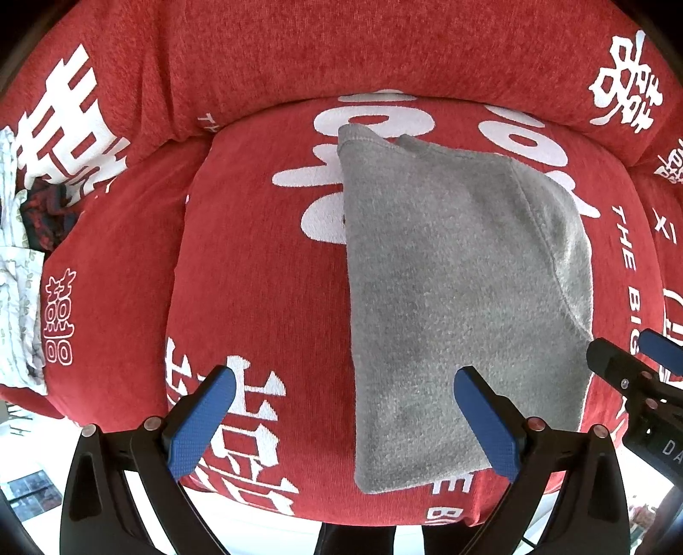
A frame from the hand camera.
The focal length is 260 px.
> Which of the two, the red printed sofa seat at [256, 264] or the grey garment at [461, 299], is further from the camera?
the red printed sofa seat
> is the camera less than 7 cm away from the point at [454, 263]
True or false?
false
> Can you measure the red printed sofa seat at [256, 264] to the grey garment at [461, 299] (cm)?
approximately 18.1 cm
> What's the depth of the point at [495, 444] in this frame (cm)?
approximately 6.7 cm
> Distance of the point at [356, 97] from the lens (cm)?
approximately 27.8 cm
